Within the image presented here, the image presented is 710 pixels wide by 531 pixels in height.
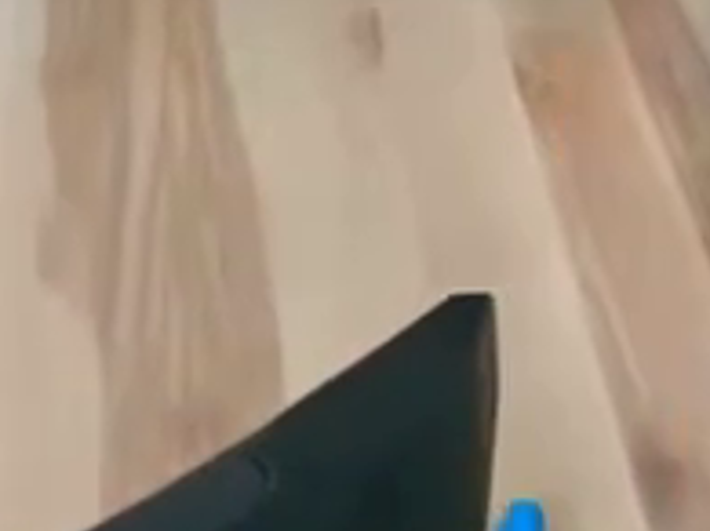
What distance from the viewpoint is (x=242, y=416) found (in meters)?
0.33

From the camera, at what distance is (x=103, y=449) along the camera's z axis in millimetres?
328

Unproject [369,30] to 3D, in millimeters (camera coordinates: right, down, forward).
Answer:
(6, -84, 427)

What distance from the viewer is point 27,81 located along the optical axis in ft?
1.36

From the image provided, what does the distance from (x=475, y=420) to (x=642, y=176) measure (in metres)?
0.30

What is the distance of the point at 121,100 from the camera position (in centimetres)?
40.9

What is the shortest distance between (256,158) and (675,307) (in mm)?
141

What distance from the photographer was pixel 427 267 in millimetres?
359

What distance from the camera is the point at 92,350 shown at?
347 millimetres

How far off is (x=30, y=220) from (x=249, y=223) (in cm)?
6.2

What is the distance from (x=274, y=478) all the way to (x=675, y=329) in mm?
283

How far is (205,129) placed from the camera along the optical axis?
1.310 feet

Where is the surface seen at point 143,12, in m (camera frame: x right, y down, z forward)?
(-0.072, -0.090, 0.436)

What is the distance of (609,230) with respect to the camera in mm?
365

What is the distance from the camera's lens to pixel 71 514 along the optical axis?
317mm

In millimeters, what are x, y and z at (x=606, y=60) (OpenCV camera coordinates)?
(90, -73, 414)

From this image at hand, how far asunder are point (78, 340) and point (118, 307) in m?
0.01

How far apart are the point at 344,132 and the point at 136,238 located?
7.3 centimetres
